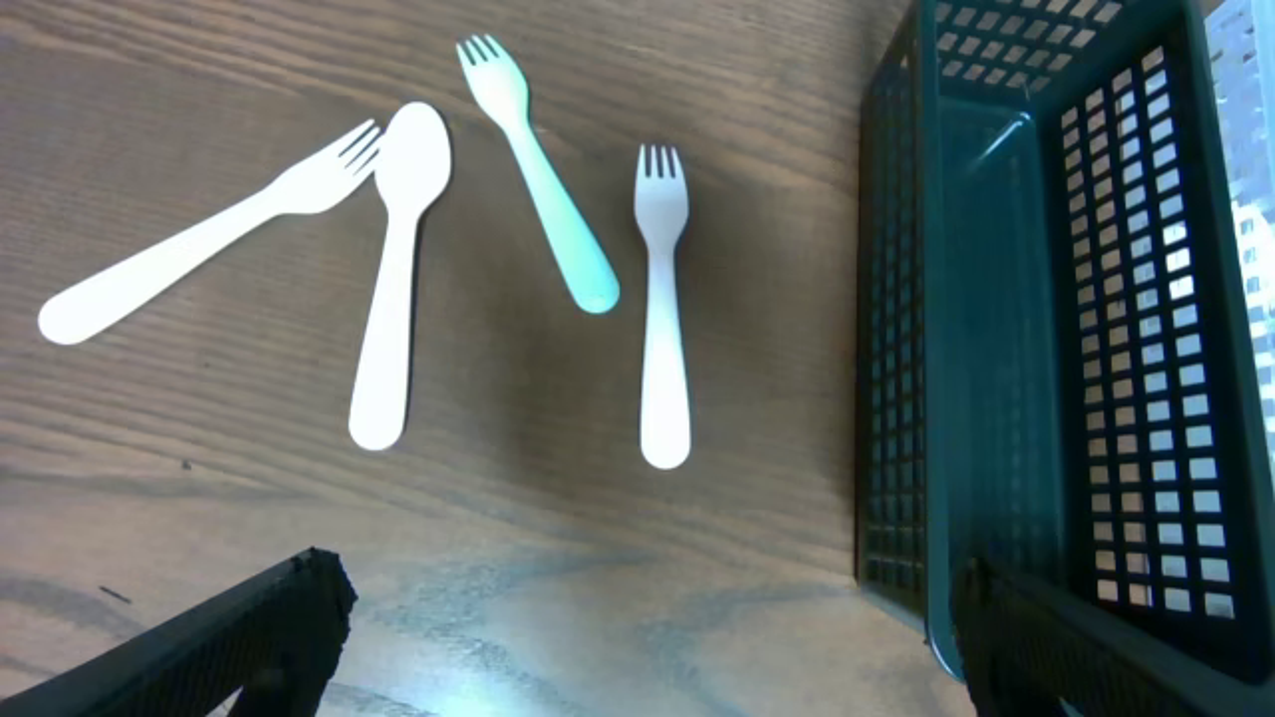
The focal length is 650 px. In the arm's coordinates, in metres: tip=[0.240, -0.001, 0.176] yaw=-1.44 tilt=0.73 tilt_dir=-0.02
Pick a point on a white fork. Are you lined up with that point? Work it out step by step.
White fork: pixel (662, 202)
Where the gripper would land if lowered vertically: (580, 551)
Gap right in the image ≈ 0.035 m
Gap up in the image ≈ 0.163 m
Image right, in the arm's axes = (cos(yaw), sin(yaw)) = (cos(-1.44), sin(-1.44)) = (0.130, -0.991)
Image up, in the arm's axes = (-sin(yaw), cos(yaw)) = (0.991, 0.130)
Move = gap right × image right + gap up × image up = 0.035 × (0.130, -0.991) + 0.163 × (0.991, 0.130) = (0.166, -0.013) m
Goal = tip + move = (0.240, -0.001) + (0.166, -0.013) = (0.406, -0.014) m
Length of the move = √(0.166² + (-0.013)²) = 0.167 m
Lined up (within 0.02 m)? 0.167 ≥ 0.02, so no
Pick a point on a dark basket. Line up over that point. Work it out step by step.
Dark basket: pixel (1060, 441)
Where the gripper would land if lowered vertically: (580, 551)
Gap right in the image ≈ 0.229 m
Gap up in the image ≈ 0.052 m
Image right, in the arm's axes = (cos(yaw), sin(yaw)) = (cos(-1.44), sin(-1.44)) = (0.130, -0.991)
Image up, in the arm's axes = (-sin(yaw), cos(yaw)) = (0.991, 0.130)
Move = gap right × image right + gap up × image up = 0.229 × (0.130, -0.991) + 0.052 × (0.991, 0.130) = (0.081, -0.220) m
Goal = tip + move = (0.240, -0.001) + (0.081, -0.220) = (0.321, -0.221) m
Length of the move = √(0.081² + (-0.220)²) = 0.234 m
Lined up before moving (within 0.02 m)? 0.234 ≥ 0.02, so no
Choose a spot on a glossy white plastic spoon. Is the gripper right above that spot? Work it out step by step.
Glossy white plastic spoon: pixel (413, 166)
Where the gripper would land if lowered vertically: (580, 551)
Gap right in the image ≈ -0.084 m
Gap up in the image ≈ 0.173 m
Image right, in the arm's axes = (cos(yaw), sin(yaw)) = (cos(-1.44), sin(-1.44)) = (0.130, -0.991)
Image up, in the arm's axes = (-sin(yaw), cos(yaw)) = (0.991, 0.130)
Move = gap right × image right + gap up × image up = -0.084 × (0.130, -0.991) + 0.173 × (0.991, 0.130) = (0.161, 0.106) m
Goal = tip + move = (0.240, -0.001) + (0.161, 0.106) = (0.401, 0.105) m
Length of the move = √(0.161² + 0.106²) = 0.193 m
Lined up (within 0.02 m)? 0.193 ≥ 0.02, so no
